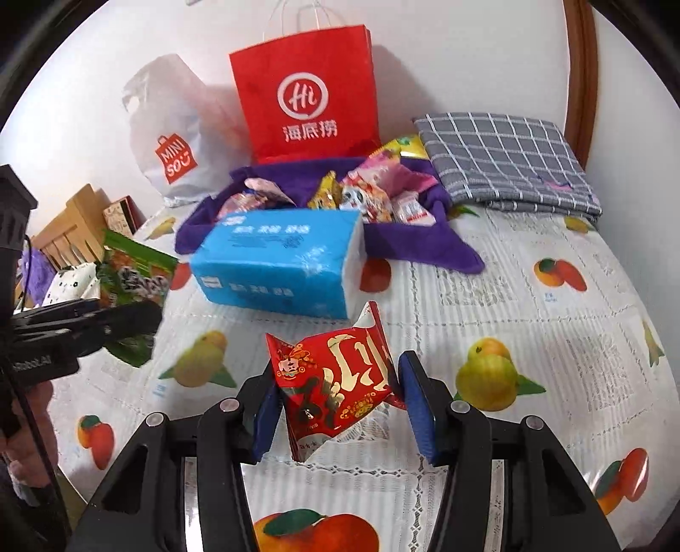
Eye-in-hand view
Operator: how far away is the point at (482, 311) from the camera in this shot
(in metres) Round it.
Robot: 0.21 metres or so.
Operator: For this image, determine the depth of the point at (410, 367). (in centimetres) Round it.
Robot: It's 10 centimetres away.
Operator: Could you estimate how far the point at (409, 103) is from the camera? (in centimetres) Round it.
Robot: The depth is 41 centimetres.
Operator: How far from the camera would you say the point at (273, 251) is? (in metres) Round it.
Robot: The depth is 0.20 metres.
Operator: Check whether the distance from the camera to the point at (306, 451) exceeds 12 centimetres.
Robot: No
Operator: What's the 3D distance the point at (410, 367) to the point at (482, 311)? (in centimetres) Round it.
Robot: My estimate is 15 centimetres.
